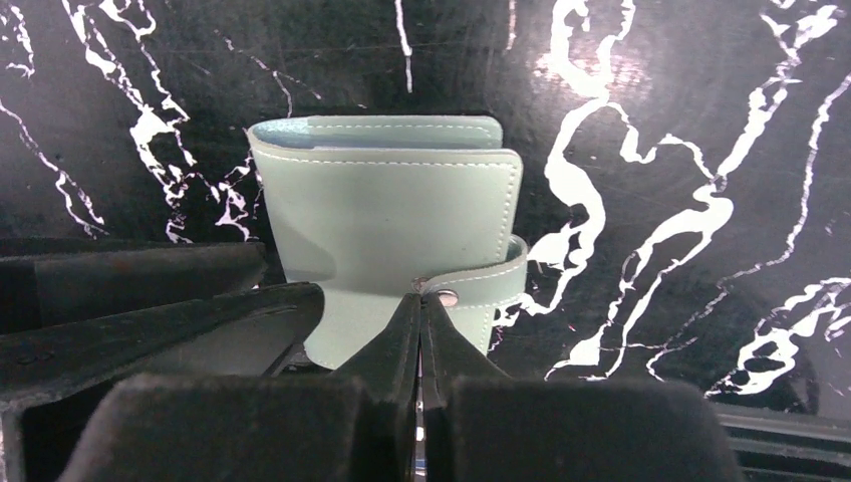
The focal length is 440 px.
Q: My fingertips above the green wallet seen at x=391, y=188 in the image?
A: No.
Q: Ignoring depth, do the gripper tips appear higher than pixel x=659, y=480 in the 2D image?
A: Yes.
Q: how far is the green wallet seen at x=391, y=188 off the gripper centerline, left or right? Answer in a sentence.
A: To be in line with the green wallet, the fingertips should slide 0.8 centimetres to the left.
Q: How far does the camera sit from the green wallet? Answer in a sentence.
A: From the lens, the green wallet is about 12.7 centimetres away.
